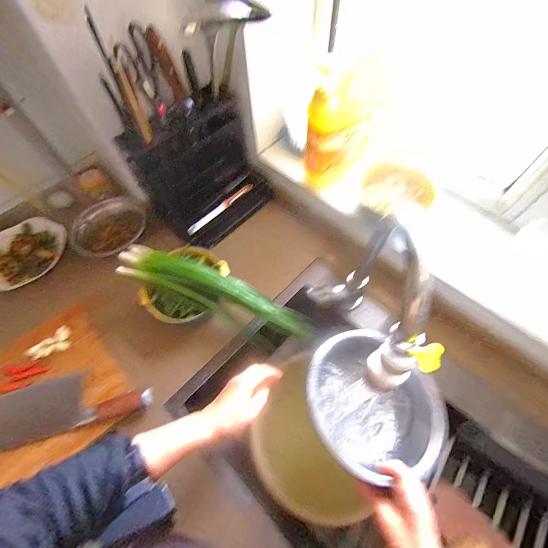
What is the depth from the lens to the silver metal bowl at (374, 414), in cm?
48.2
